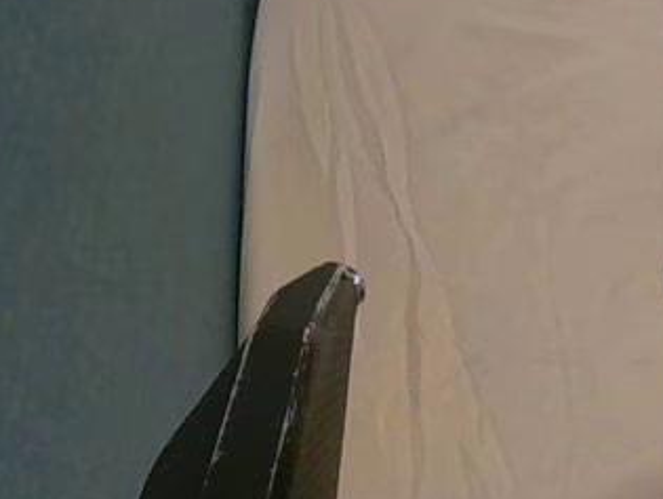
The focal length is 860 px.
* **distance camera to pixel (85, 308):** 41.3 cm.
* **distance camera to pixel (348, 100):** 67.4 cm.
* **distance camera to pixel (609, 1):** 65.7 cm.
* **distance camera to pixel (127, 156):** 48.3 cm.
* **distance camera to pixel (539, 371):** 48.0 cm.
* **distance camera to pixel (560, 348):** 48.4 cm.
